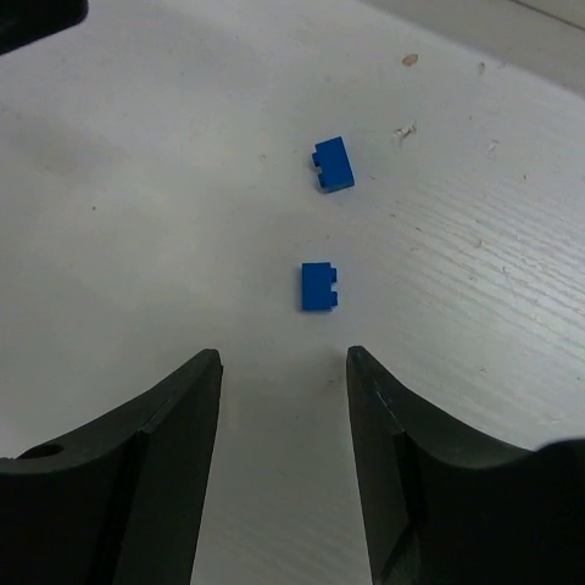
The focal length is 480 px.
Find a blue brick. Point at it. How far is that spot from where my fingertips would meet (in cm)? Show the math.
Where the fingertips would meet: at (282, 358), depth ≈ 14.9 cm
Blue brick: at (319, 274), depth ≈ 16.0 cm
Forward = object depth − fingertip depth = 16.0 − 14.9 = 1.1 cm
Right of the fingertips ≈ 1.2 cm
Down from the fingertips ≈ -2.6 cm
Straight-line distance = √(forward² + right² + down²) = √(1.1² + 1.2² + (-2.6)²) = 3.1 cm
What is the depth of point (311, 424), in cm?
16.2
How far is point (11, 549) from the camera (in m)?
0.049
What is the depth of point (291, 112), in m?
0.173
